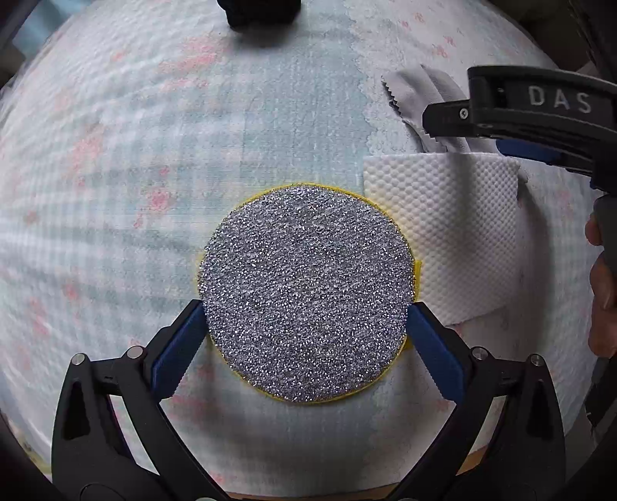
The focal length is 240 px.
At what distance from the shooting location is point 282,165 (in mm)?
116

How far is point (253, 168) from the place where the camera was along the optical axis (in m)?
0.114

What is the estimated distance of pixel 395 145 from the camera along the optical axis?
0.403ft

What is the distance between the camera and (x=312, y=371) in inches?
3.91

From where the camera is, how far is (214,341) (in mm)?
99

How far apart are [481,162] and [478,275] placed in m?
0.065

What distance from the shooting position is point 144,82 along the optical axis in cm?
11.5

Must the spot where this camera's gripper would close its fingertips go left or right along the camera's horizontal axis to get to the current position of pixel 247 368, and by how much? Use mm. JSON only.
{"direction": "left", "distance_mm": 29}

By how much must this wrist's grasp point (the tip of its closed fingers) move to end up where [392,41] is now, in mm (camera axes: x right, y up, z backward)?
(68, 192, -3)

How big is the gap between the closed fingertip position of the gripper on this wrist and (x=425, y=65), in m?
0.192

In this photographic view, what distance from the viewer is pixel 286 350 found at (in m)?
0.100

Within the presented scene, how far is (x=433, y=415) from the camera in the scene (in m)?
0.107

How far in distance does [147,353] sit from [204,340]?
0.043m

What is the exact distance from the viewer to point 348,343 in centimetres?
10.1

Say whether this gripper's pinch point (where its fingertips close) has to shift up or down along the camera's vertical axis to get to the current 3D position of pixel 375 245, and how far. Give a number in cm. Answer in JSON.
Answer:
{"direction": "up", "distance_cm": 3.1}

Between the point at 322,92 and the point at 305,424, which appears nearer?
the point at 305,424

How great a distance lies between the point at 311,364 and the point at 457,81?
0.223 m

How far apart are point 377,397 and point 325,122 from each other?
0.156 metres

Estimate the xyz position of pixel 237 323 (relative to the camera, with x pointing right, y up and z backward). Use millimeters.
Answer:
(-32, -39, -100)

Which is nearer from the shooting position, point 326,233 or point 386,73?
point 326,233

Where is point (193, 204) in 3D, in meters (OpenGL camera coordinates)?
(-0.058, 0.016, -0.110)

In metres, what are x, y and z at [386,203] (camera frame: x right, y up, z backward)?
(0.039, 0.017, -0.115)

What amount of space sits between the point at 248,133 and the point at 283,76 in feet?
0.154

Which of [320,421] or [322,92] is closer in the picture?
[320,421]

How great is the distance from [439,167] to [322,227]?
6.8 centimetres
